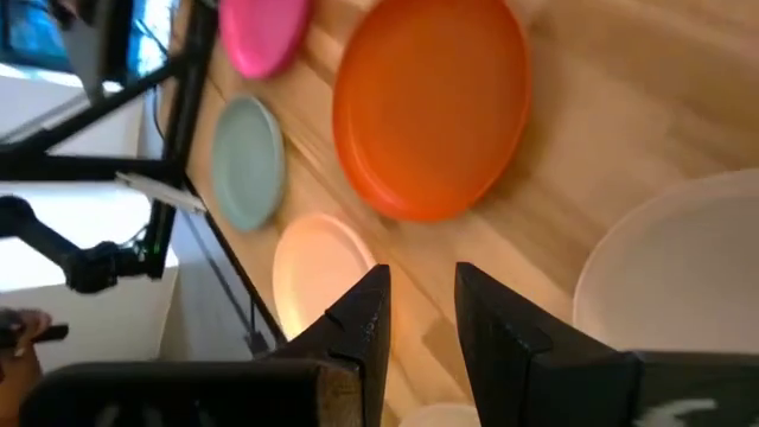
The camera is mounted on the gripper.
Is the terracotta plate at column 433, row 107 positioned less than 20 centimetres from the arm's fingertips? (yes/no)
No
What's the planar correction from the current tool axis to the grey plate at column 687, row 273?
Right: 16.7 centimetres, down: 5.5 centimetres
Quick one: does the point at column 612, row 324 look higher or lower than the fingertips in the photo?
Lower
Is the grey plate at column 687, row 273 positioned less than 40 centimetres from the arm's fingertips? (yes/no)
Yes
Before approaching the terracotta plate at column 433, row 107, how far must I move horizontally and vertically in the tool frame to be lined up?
Right: 2.9 centimetres, up: 2.7 centimetres
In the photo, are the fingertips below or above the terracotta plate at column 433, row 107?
Below
